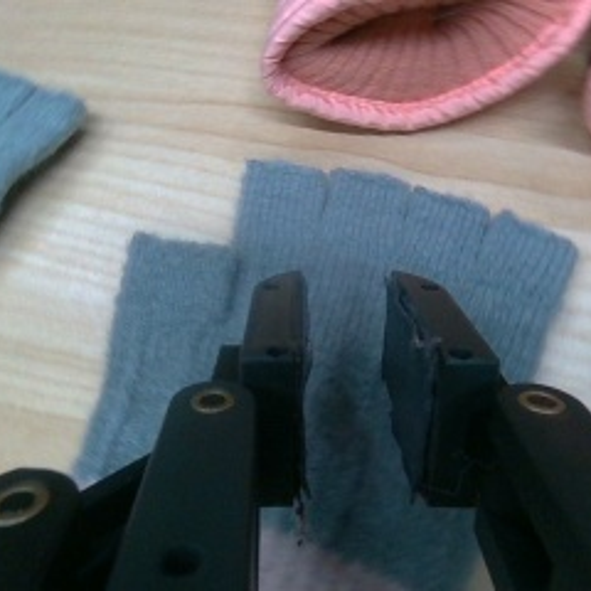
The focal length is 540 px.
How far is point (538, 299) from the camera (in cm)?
14.1
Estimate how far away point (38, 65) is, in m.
0.21
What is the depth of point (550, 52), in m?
0.15
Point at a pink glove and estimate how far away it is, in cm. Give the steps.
Location: (382, 65)
Opposite edges: (264, 65), (550, 65)
Size in the image = 550 - 264 = 286 px
Physical size ~ 8.4 cm
Depth = focal length * physical size / size in the image = 540 * 8.4 / 286 = 15.9 cm
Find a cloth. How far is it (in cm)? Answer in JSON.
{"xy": [341, 225], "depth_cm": 15.3}
